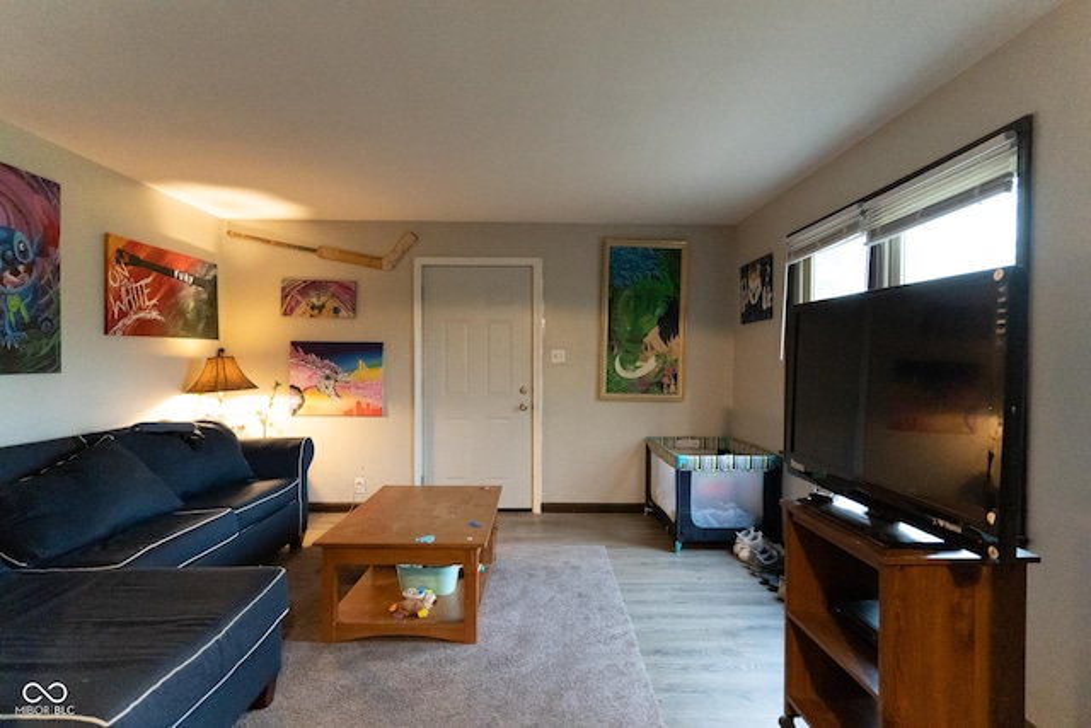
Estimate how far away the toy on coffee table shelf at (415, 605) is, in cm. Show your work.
Edges: (389, 605), (434, 605)
True size ≈ 19.7 cm
Size in the image = 434 - 389 = 45 px
Focal length ≈ 490 px
Depth = focal length × true size / size in the image = 490 × 19.7 / 45 = 214.5 cm
